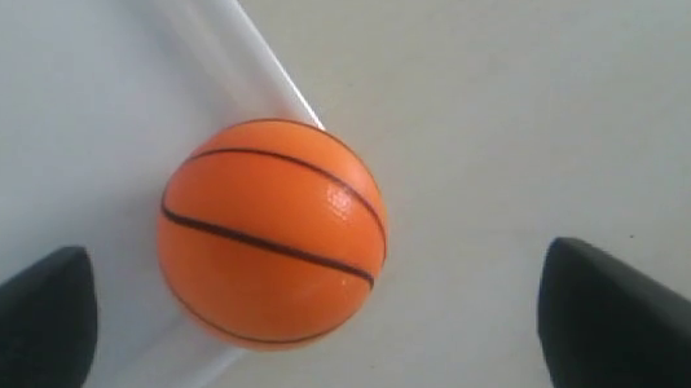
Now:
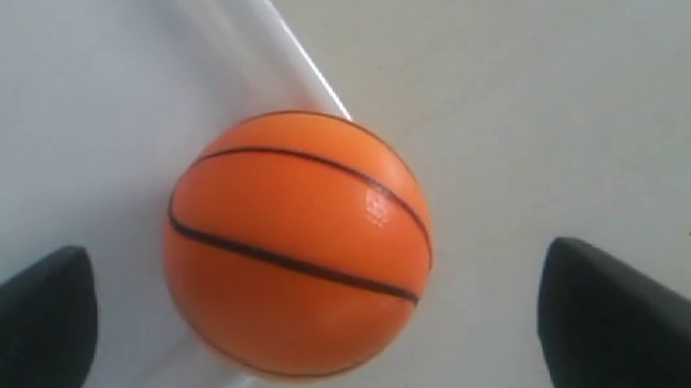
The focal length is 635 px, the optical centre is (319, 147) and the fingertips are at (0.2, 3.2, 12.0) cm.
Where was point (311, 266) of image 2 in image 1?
[285, 248]
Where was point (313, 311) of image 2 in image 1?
[287, 285]
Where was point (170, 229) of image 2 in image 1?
[163, 219]
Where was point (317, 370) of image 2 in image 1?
[291, 338]
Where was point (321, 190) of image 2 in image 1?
[295, 185]
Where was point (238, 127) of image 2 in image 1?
[224, 132]
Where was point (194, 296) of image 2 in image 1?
[185, 274]
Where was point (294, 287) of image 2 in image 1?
[271, 266]
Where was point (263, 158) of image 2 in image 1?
[244, 157]
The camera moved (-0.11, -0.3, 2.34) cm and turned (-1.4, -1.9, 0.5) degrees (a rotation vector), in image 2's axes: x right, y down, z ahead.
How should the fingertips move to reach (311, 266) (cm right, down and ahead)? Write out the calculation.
Match in image 1: (285, 248)
Lens distortion: small
Corrected for the turn = (285, 248) rotated by (1.4, 1.9, -0.5) degrees = (307, 232)
Shift in y = 232 − 266 = -34 px
Pixels from centre = 232 − 147 = 85 px
Depth = (focal length × move down − pixels from centre × move ahead) ÷ shift = (635 × (-0.3) − 85 × 2.34) ÷ (-34) = (-190.5 − 198.9) ÷ (-34) = -389.4 ÷ (-34) = 11.5 cm
Right of the camera = (x − centre x) × depth ÷ focal length = (311 − 319) × 11.5 ÷ 635 = -0.1 cm
Down from the camera = (y − centre y) × depth ÷ focal length = (266 − 147) × 11.5 ÷ 635 = 2.2 cm
Offset = (right, down, depth) − fingertips = (-0.1, 2.2, 11.5) − (0.2, 3.2, 12.0) = (-0.3, -1.0, -0.5) cm
Between the fingers? maybe
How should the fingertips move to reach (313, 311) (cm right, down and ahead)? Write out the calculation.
Match in image 1: (287, 285)
Lens distortion: small
Corrected for the turn = (287, 285) rotated by (1.4, 1.9, -0.5) degrees = (309, 269)
Shift in y = 269 − 311 = -42 px
Pixels from centre = 269 − 147 = 122 px
Depth = (focal length × move down − pixels from centre × move ahead) ÷ shift = (635 × (-0.3) − 122 × 2.34) ÷ (-42) = (-190.5 − 285.48) ÷ (-42) = -475.98 ÷ (-42) = 11.3 cm
Right of the camera = (x − centre x) × depth ÷ focal length = (313 − 319) × 11.3 ÷ 635 = -0.1 cm
Down from the camera = (y − centre y) × depth ÷ focal length = (311 − 147) × 11.3 ÷ 635 = 2.9 cm
Offset = (right, down, depth) − fingertips = (-0.1, 2.9, 11.3) − (0.2, 3.2, 12.0) = (-0.3, -0.3, -0.7) cm
Between the fingers? yes
